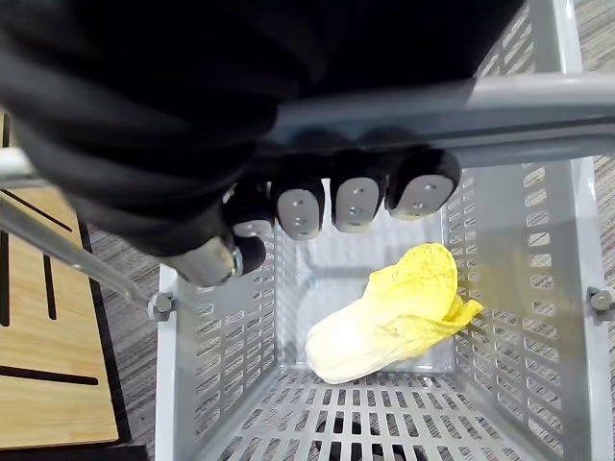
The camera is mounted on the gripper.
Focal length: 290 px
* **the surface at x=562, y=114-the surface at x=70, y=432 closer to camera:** the surface at x=562, y=114
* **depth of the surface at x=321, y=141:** 8.1cm
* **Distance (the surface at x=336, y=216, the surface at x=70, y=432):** 87.8cm
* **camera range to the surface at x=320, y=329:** 32.2cm
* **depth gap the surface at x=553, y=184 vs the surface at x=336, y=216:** 7.3cm
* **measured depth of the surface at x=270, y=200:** 9.7cm
